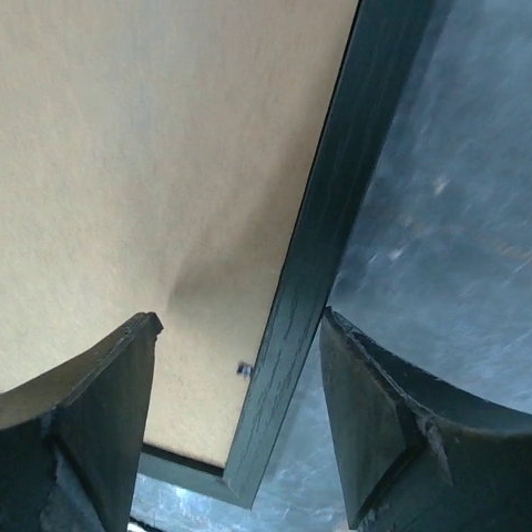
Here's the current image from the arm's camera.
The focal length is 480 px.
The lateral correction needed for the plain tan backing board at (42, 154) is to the left.
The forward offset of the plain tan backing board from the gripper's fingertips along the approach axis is 4.4 cm.
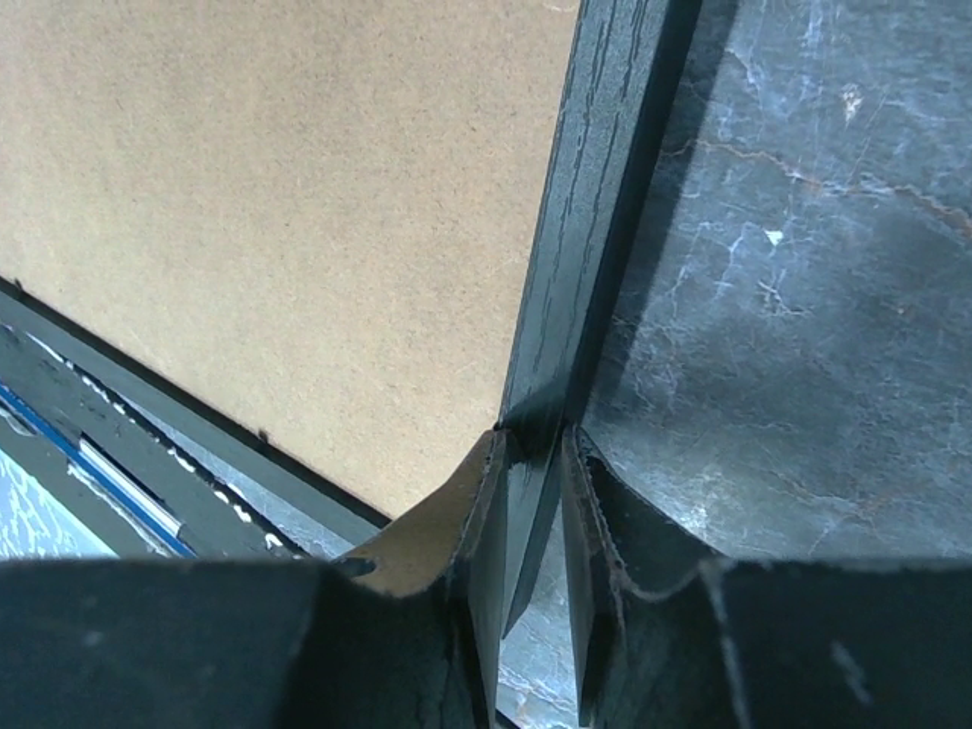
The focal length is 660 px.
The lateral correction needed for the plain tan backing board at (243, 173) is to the left.
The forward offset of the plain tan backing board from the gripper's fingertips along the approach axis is 6.5 cm.
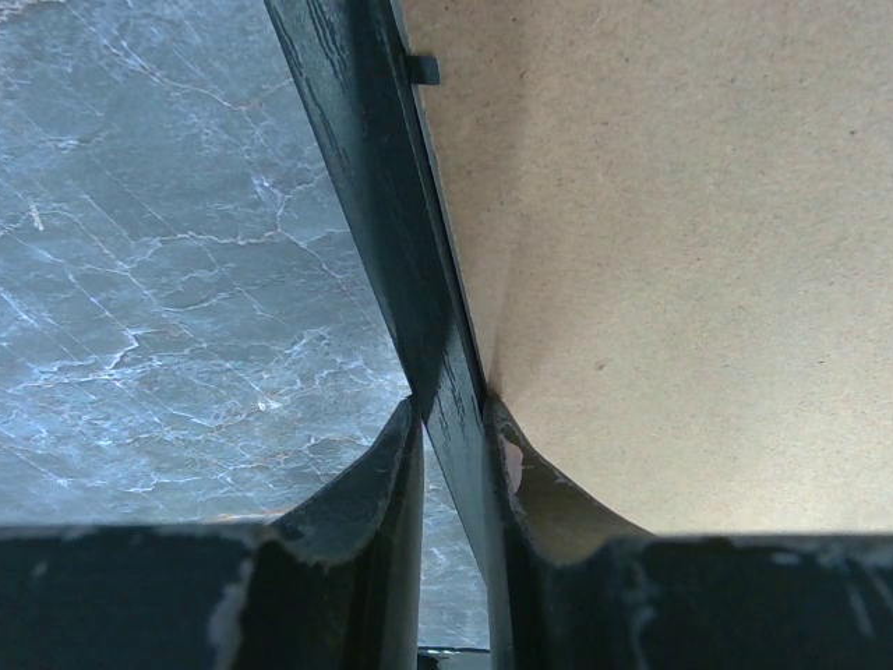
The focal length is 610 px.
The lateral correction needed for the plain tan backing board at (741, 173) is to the right.
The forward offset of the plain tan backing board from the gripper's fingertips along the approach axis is 0.9 cm.
